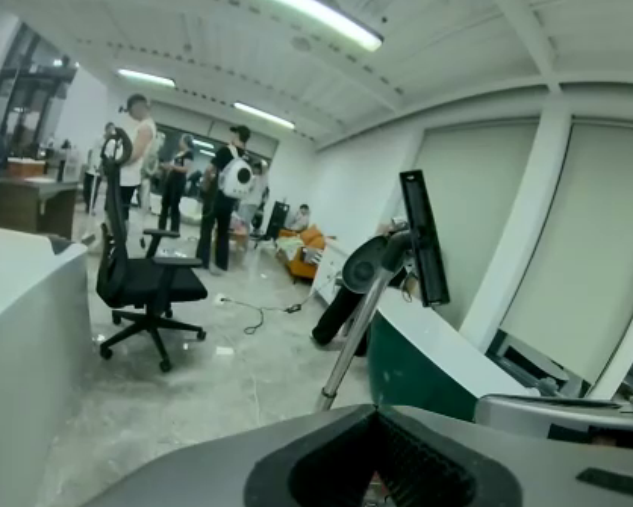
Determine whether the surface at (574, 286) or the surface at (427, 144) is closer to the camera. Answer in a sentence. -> Measured from the camera, the closer of the surface at (574, 286) and the surface at (427, 144) is the surface at (574, 286).
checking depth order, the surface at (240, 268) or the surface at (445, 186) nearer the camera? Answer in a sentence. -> Measured from the camera, the closer of the surface at (240, 268) and the surface at (445, 186) is the surface at (445, 186).
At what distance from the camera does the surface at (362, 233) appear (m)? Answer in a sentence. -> Along the camera's viewing axis, the surface at (362, 233) is 3.02 meters out.
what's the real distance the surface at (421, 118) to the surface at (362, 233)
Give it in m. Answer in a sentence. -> distance from the surface at (421, 118) to the surface at (362, 233) is roughly 1.69 meters
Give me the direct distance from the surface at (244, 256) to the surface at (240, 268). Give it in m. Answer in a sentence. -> The distance separating the surface at (244, 256) and the surface at (240, 268) is roughly 0.66 meters.
